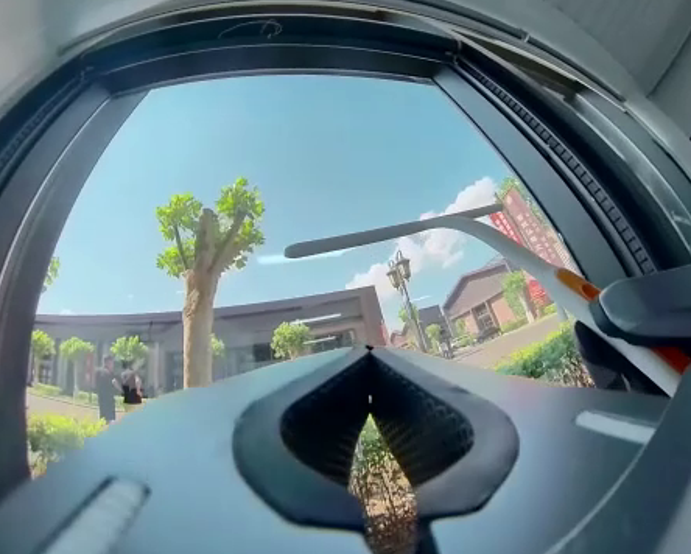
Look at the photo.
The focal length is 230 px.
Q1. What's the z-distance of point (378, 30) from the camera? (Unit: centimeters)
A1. 29.4

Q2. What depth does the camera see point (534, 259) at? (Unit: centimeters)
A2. 10.2

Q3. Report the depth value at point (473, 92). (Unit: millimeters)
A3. 316

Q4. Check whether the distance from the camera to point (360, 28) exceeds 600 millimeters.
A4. no

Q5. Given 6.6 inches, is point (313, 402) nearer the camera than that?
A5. yes

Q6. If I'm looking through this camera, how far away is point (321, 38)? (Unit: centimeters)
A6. 28.5

